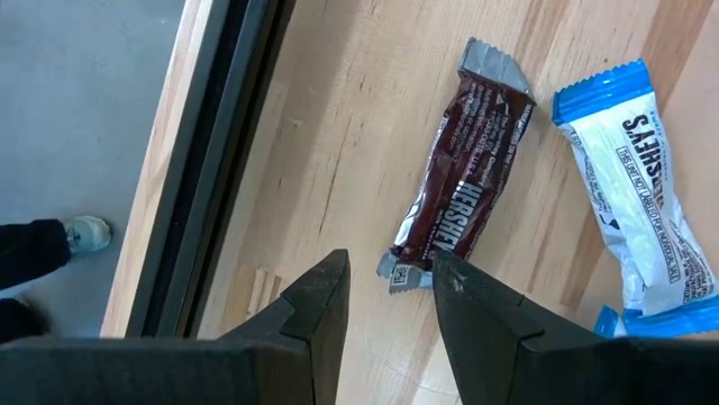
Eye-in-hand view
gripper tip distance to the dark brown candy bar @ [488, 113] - 2.4 in.
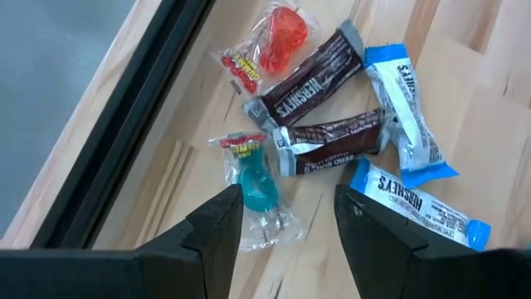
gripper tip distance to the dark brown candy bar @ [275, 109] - 2.5 in.
